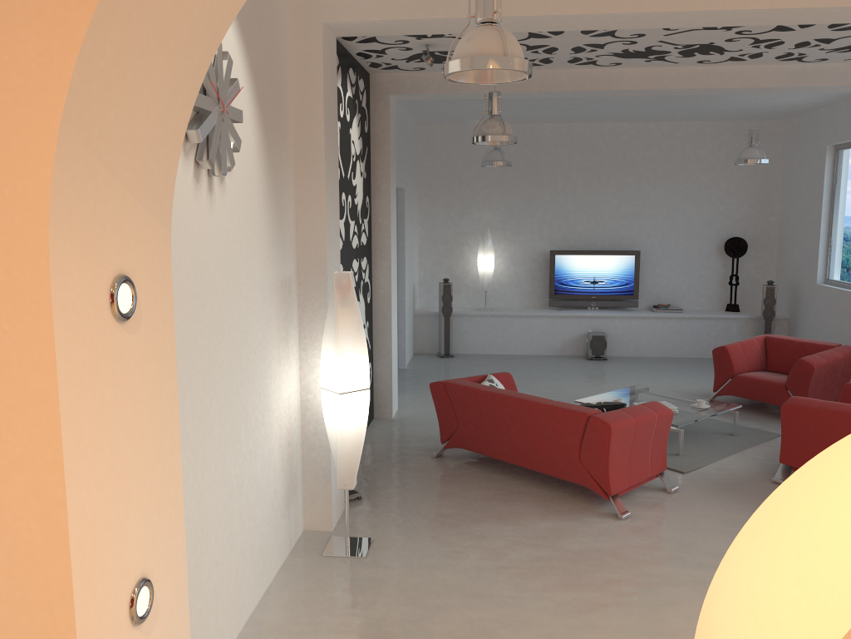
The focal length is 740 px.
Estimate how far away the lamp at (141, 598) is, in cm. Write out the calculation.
Opposite edges: (144, 577), (138, 625)
Real size ≈ 11.0 cm
Apparent size = √((144 - 138)² + (625 - 577)²) = 48 px
Depth = focal length × real size / apparent size = 740 × 11.0 / 48 = 169.6 cm
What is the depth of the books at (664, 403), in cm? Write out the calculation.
Opposite edges: (632, 403), (678, 411)
Real size ≈ 44.8 cm
Apparent size = √((678 - 632)² + (411 - 403)²) = 47 px
Depth = focal length × real size / apparent size = 740 × 44.8 / 47 = 705.4 cm
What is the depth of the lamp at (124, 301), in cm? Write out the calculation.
Opposite edges: (123, 274), (123, 321)
Real size ≈ 10.2 cm
Apparent size = 321 - 274 = 47 px
Depth = focal length × real size / apparent size = 740 × 10.2 / 47 = 160.6 cm
